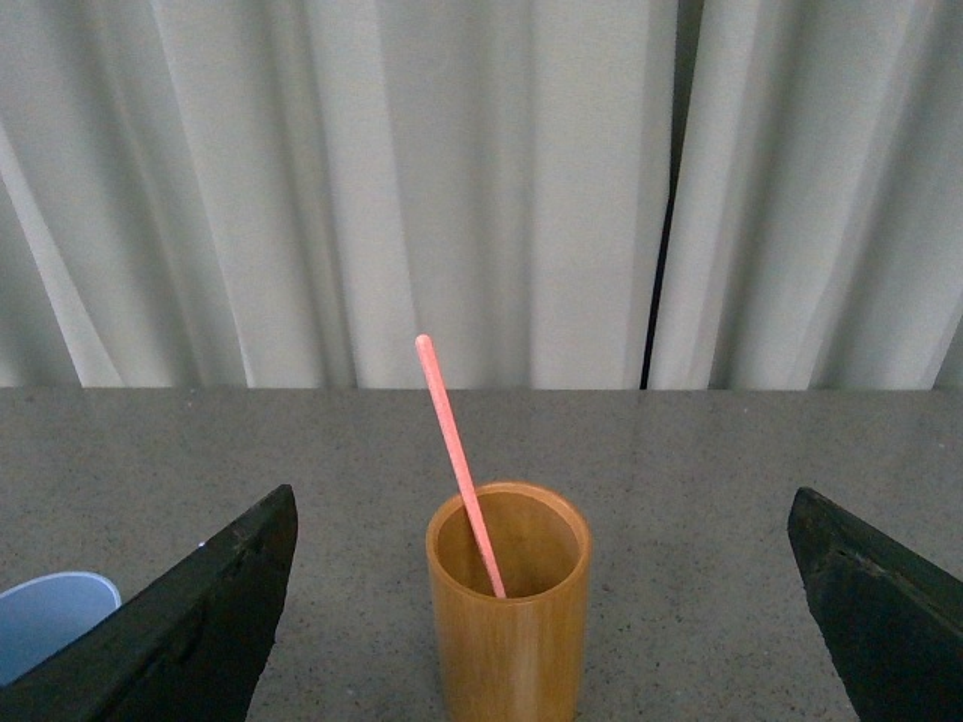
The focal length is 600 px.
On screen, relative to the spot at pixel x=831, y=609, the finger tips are higher.
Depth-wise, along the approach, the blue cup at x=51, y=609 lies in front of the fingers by 13 cm.
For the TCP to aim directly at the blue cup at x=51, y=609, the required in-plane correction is 23 cm to the left and 19 cm down.
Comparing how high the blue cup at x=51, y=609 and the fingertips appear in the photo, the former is lower.
